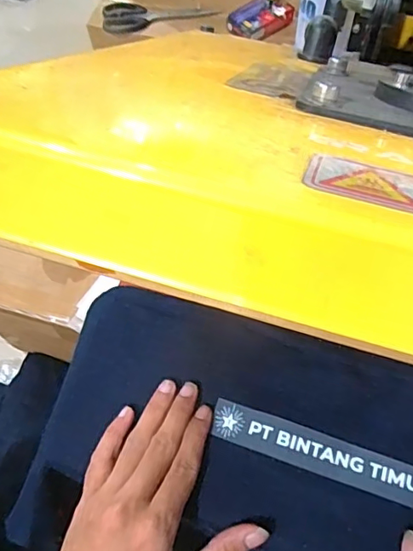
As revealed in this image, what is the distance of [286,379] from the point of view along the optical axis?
0.395 m

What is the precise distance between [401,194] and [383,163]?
0.034m

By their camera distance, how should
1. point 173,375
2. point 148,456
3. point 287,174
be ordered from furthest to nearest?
point 173,375, point 148,456, point 287,174

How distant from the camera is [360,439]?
377 millimetres

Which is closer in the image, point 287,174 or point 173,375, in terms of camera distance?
point 287,174

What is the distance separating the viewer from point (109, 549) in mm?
326

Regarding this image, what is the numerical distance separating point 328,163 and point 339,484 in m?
0.266

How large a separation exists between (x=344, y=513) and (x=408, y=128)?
25.9cm

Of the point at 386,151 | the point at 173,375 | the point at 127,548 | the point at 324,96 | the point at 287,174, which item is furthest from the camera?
the point at 173,375

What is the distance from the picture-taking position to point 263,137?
19.3 cm

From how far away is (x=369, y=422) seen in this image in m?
0.381

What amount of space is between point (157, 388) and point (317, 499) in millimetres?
138

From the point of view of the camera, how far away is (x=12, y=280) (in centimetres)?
73.1

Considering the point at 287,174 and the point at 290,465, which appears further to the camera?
the point at 290,465

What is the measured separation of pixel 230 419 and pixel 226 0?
0.755 metres

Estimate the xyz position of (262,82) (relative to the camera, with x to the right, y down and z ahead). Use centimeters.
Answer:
(3.2, -11.0, 29.5)

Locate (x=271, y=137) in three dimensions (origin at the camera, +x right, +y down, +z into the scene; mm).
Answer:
(24, -52, 195)

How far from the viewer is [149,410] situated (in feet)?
1.266

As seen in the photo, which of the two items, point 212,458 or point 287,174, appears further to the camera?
point 212,458

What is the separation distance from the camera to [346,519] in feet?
1.164

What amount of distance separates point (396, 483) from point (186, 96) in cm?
29.6

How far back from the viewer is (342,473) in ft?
1.201

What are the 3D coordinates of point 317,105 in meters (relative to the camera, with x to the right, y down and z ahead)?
(0.053, -0.082, 0.248)
